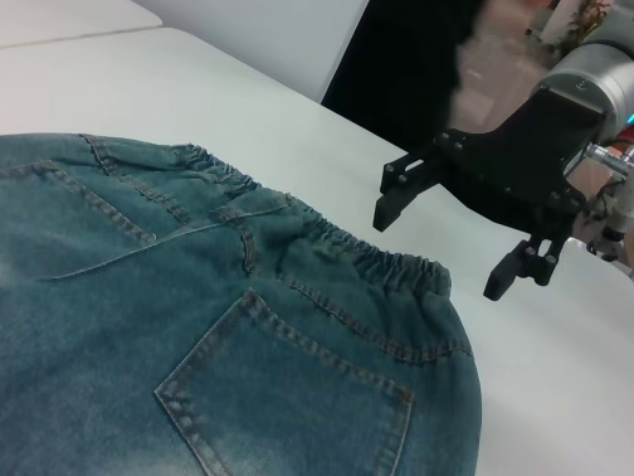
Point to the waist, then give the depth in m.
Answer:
[367, 253], 0.547 m

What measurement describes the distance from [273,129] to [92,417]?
0.465 meters

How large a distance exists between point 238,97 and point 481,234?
0.280m

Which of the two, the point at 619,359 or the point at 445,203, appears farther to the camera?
the point at 445,203

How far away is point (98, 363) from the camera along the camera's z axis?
1.166ft

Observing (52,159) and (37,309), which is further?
(52,159)

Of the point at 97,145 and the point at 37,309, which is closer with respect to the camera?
the point at 37,309

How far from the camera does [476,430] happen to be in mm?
427

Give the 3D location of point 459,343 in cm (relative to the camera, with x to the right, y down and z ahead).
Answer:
(8.8, 6.5, 48.4)

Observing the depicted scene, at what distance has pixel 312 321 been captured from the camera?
18.25 inches

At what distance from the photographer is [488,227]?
0.756 metres

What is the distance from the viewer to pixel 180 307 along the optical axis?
42.0cm

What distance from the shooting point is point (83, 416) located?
1.062ft

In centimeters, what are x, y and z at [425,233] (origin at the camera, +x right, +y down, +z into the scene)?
(9.5, -0.4, 67.4)

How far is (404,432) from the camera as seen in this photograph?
0.408 m

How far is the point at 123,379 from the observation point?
13.93 inches

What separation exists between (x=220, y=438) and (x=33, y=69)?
0.408 m

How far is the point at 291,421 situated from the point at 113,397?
0.089 metres
